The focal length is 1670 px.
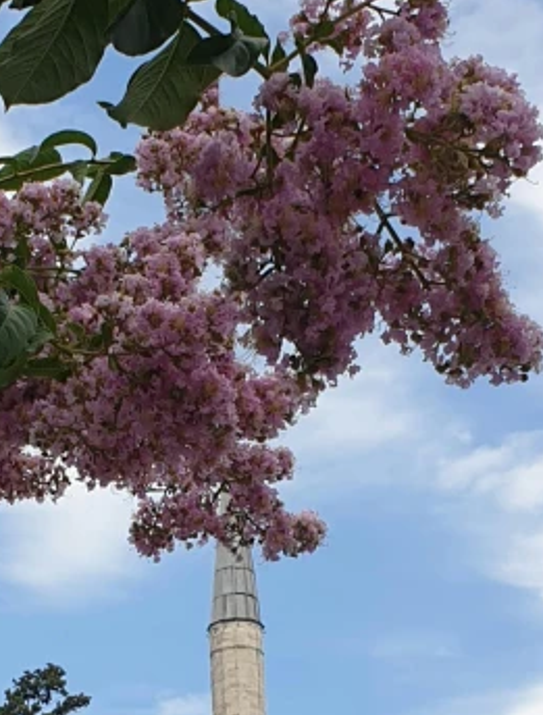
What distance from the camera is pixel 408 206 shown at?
10.3 feet

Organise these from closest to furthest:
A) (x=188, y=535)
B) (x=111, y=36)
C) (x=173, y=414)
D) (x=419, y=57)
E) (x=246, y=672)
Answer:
1. (x=111, y=36)
2. (x=419, y=57)
3. (x=173, y=414)
4. (x=188, y=535)
5. (x=246, y=672)

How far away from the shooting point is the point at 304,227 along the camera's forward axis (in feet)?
10.2

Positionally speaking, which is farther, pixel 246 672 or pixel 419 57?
pixel 246 672

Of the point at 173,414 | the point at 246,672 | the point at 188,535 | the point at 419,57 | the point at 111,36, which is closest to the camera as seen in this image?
the point at 111,36

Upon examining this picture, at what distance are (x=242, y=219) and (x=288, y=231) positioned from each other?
0.12 metres

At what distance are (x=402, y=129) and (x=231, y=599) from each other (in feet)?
168

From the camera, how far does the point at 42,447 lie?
3944 millimetres

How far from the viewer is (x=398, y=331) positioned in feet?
11.0

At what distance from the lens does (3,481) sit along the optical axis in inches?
170

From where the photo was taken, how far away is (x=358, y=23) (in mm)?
3194

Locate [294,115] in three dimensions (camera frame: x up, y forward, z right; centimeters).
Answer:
(45, 308, 4)

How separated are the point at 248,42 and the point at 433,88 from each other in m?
0.50

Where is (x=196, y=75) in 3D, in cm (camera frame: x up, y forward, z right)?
(45, 266, -12)

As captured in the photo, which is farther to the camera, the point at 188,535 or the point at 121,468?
the point at 188,535

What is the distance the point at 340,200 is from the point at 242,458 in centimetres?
150

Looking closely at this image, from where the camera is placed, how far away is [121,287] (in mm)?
3790

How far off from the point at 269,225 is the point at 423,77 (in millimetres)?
396

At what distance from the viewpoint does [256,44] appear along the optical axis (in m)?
2.75

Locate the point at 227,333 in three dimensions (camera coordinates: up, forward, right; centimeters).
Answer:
(5, 376, -10)

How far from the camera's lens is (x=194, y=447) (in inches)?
154

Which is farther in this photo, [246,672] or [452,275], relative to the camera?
[246,672]

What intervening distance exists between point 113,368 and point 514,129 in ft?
3.72
